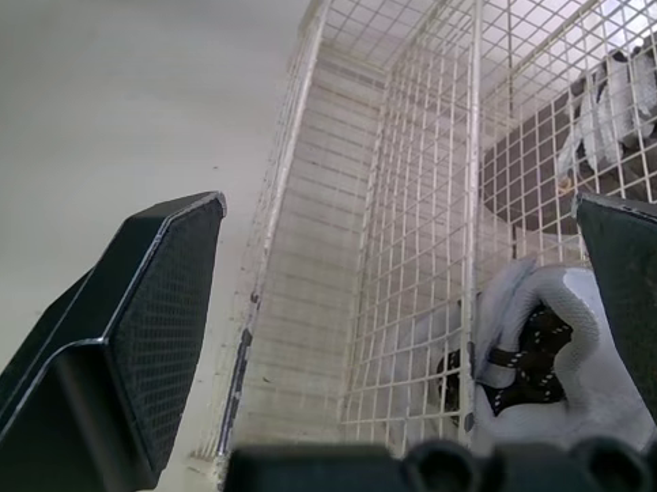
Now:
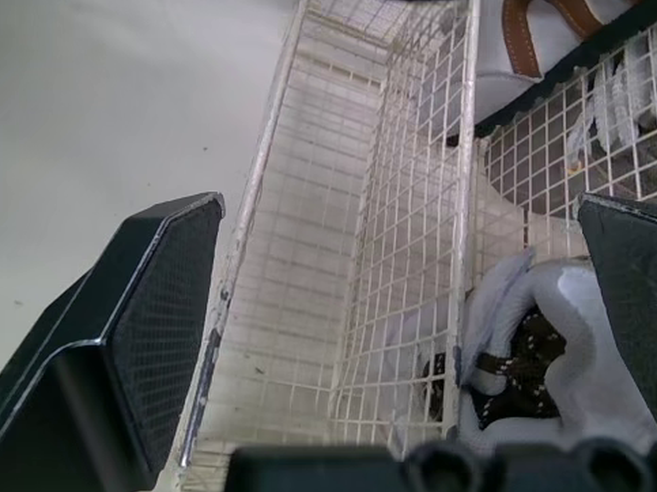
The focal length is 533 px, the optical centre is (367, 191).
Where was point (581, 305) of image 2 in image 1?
[584, 297]
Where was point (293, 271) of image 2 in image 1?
[301, 285]
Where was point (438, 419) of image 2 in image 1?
[454, 408]
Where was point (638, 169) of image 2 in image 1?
[624, 186]
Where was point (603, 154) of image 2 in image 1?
[591, 172]
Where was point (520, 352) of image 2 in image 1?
[528, 347]
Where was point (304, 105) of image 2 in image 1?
[309, 128]
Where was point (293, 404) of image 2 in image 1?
[303, 412]
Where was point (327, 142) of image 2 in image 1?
[331, 163]
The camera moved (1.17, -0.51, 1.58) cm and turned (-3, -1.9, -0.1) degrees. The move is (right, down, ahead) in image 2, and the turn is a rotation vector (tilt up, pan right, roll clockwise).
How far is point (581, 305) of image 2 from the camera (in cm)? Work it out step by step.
In image 1: (584, 297)
Lens distortion: small
Corrected for the turn = (584, 297) rotated by (3, 1.9, 0.1) degrees = (603, 270)
Disparity in y = 270 - 305 = -35 px
Pixels from centre = 270 - 191 = 79 px
Depth = (focal length * move down - pixels from centre * move ahead) / disparity = (533 * (-0.51) - 79 * 1.58) / (-35) = (-271.83 - 124.82) / (-35) = -396.65 / (-35) = 11.3 cm
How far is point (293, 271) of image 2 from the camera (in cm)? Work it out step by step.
In image 1: (301, 285)
Lens distortion: small
Corrected for the turn = (301, 285) rotated by (3, 1.9, 0.1) degrees = (319, 256)
Disparity in x = 319 - 293 = 26 px
Pixels from centre = 319 - 367 = -48 px
Depth = (focal length * move right - pixels from centre * move ahead) / disparity = (533 * 1.17 - (-48) * 1.58) / 26 = (623.61 - (-75.84)) / 26 = 699.45 / 26 = 26.9 cm
